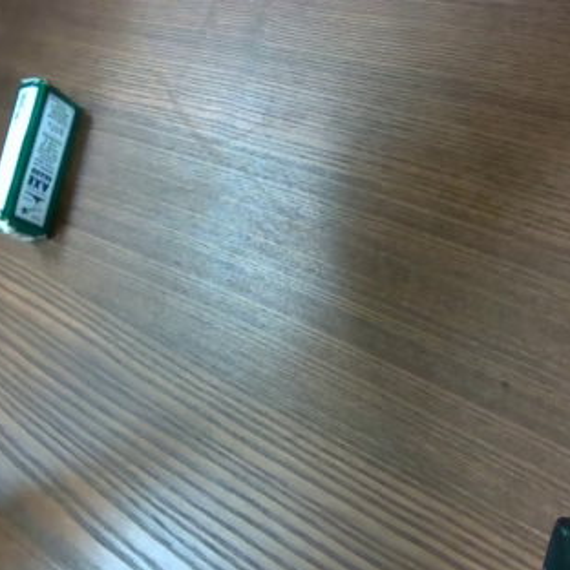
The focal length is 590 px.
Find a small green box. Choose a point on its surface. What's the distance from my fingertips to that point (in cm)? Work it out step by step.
Where the fingertips would meet: at (257, 545), depth: about 9.5 cm
Small green box: at (42, 126), depth: about 37.8 cm
Forward = object depth - fingertip depth = 37.8 - 9.5 = 28.3 cm
Right of the fingertips: about -13.8 cm
Down from the fingertips: about -16.3 cm
Total distance = sqrt(forward^2 + right^2 + down^2) = sqrt(28.3^2 + (-13.8)^2 + (-16.3)^2) = 35.5 cm
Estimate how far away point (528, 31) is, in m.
0.280
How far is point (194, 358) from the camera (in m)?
0.332
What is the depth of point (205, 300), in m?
0.334
